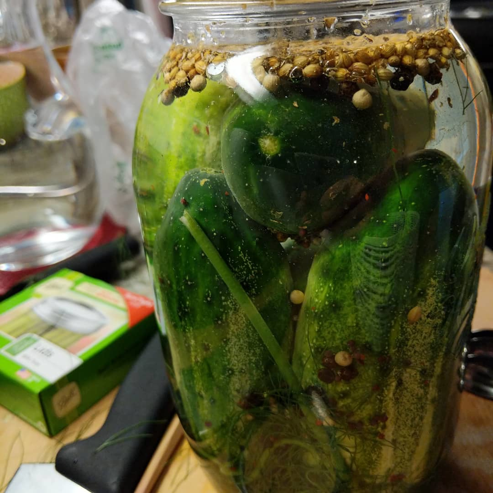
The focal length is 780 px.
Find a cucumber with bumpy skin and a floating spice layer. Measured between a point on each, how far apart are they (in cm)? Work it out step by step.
Cucumber with bumpy skin: pixel (392, 320), depth: about 22.0 cm
Floating spice layer: pixel (322, 61), depth: about 20.7 cm
Gap in the image plane: about 7.3 cm
Depth gap = 22.0 - 20.7 = 1.3 cm
Straight-line distance = sqrt(gap in the image plane^2 + depth gap^2) = sqrt(7.3^2 + 1.3^2) = 7.4 cm
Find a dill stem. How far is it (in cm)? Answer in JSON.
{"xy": [258, 327], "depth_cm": 22.4}
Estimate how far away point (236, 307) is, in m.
0.224
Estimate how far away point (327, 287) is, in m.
0.213
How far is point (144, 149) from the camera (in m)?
0.243
